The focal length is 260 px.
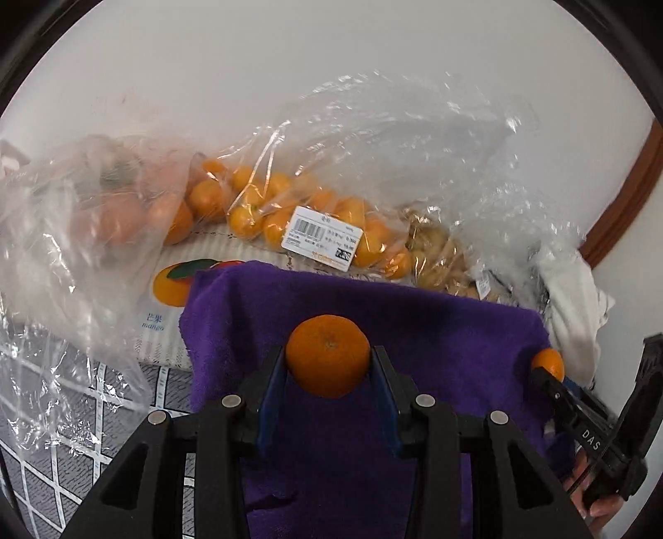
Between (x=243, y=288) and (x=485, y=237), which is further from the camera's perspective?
(x=485, y=237)

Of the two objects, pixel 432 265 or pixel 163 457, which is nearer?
pixel 163 457

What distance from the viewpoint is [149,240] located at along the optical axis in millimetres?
126

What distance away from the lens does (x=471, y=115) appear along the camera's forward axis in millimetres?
203

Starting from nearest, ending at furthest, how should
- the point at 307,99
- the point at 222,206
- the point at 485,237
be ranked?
1. the point at 307,99
2. the point at 222,206
3. the point at 485,237

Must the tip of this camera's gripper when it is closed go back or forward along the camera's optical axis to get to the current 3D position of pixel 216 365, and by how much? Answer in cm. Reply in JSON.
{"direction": "back", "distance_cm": 2.0}

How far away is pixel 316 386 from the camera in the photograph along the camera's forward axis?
10.8cm

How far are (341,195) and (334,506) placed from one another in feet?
0.779

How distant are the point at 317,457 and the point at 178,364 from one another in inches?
3.90

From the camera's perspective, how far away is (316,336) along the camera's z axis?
112 millimetres

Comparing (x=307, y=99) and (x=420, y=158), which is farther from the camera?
(x=420, y=158)

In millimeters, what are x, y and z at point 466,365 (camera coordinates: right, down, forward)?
(123, 69, 194)

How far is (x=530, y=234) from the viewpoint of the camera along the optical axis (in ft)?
0.896

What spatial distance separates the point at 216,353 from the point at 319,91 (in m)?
0.205

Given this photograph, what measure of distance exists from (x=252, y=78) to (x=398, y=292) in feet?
0.761

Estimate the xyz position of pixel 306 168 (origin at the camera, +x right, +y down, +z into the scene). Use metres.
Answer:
(-0.018, -0.101, 0.201)

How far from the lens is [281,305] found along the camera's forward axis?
15.2cm

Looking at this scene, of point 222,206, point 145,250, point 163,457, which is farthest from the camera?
point 222,206

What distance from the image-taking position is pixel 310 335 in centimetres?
11.2

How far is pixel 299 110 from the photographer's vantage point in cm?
17.5

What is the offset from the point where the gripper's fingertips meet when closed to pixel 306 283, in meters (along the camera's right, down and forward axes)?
(-0.012, -0.037, 0.024)

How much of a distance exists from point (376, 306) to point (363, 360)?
68 millimetres

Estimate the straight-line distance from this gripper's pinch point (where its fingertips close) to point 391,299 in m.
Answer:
0.068

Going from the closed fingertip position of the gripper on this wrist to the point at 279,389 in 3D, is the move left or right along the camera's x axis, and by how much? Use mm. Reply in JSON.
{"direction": "left", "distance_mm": 19}

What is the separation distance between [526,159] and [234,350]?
1.336 feet

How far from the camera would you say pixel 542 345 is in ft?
0.686

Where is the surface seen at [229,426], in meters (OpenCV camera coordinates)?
(-0.030, 0.043, 0.066)
